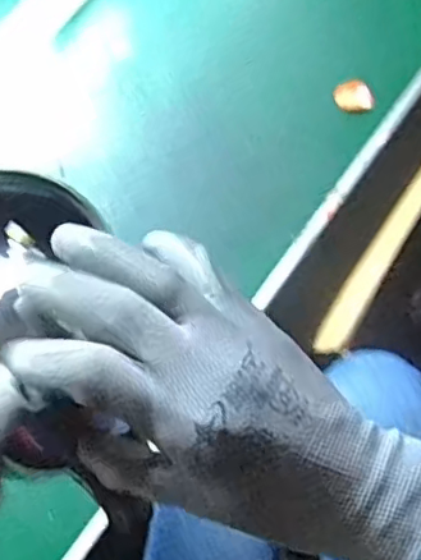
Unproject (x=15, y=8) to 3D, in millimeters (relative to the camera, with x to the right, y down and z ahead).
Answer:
(-207, -288, 781)

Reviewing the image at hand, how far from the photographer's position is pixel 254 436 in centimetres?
27.3

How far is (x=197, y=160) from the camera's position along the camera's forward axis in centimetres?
72.0

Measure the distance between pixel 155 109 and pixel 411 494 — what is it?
20.90 inches

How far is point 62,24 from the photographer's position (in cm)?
76.5

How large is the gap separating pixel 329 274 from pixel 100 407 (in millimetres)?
501

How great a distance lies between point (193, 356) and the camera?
280 millimetres

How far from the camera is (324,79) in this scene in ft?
2.53

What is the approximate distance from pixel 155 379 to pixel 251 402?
0.124ft

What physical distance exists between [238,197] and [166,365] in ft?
1.50

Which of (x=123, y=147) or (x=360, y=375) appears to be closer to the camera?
(x=360, y=375)

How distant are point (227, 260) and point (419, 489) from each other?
413 millimetres

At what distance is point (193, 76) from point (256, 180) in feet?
0.44

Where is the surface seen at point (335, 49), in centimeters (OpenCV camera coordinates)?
(13.0, -24.0, 78.3)

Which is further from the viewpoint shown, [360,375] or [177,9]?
[177,9]

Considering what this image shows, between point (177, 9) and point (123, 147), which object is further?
point (177, 9)

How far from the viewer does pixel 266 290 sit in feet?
2.17

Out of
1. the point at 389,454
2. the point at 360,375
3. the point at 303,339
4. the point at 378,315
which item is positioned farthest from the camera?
the point at 378,315

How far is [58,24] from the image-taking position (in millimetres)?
765

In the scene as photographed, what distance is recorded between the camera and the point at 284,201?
0.72 metres

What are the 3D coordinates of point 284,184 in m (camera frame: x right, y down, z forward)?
(0.073, -0.093, 0.730)

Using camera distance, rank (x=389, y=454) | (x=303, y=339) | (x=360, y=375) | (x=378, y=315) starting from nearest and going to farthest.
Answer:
(x=389, y=454) → (x=360, y=375) → (x=303, y=339) → (x=378, y=315)

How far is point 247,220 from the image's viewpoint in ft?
2.33
